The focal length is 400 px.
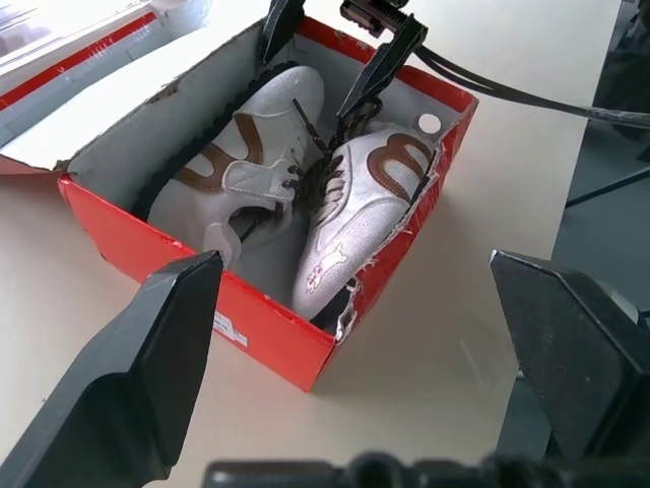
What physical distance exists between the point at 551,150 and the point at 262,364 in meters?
0.302

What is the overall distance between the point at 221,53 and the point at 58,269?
0.525 feet

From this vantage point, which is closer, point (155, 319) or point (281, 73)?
point (155, 319)

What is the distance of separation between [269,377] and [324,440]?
43mm

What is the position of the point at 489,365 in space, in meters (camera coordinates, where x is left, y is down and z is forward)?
(-0.096, 0.071, 0.234)

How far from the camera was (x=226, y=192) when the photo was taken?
0.702 feet

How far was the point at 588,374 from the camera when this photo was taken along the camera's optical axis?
6.8cm

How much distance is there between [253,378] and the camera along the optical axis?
8.40 inches

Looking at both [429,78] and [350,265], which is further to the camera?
[429,78]

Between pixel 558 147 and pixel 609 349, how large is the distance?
1.117ft

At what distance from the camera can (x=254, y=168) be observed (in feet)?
0.742

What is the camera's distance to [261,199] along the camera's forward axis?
0.224 metres

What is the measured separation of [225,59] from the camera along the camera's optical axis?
0.773ft

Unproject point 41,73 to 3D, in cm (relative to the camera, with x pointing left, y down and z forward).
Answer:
(19.8, -12.0, 27.6)

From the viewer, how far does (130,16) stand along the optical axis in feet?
1.043

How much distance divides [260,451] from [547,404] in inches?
6.12

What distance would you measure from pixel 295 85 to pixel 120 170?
117 mm

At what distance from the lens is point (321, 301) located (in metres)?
0.191

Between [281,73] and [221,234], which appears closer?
[221,234]

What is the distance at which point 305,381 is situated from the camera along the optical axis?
0.200 metres

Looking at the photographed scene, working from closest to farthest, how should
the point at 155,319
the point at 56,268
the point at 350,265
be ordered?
1. the point at 155,319
2. the point at 350,265
3. the point at 56,268

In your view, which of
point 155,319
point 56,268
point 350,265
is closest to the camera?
point 155,319

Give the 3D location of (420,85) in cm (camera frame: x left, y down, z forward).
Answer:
(-6.2, -10.3, 25.7)
